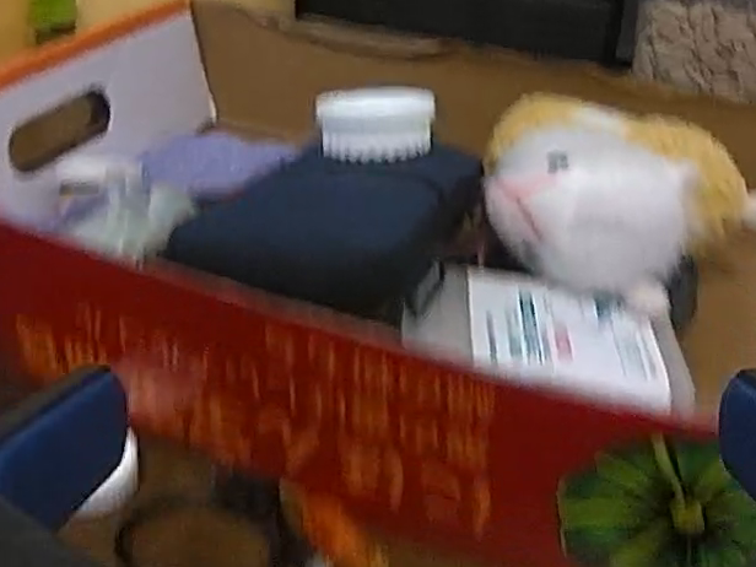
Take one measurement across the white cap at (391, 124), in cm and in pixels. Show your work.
Real size ≈ 3.9 cm
Edge pixels: (319, 124), (432, 124)
Size in pixels = 432 − 319 = 113 px
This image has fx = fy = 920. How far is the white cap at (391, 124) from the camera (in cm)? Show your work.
Depth = focal length × real size / size in pixels = 920 × 3.9 / 113 = 31.8 cm
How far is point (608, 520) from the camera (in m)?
0.20
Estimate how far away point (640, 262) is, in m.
0.26
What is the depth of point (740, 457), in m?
0.12
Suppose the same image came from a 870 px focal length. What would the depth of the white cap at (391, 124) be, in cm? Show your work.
Depth = focal length × real size / size in pixels = 870 × 3.9 / 113 = 30.0 cm
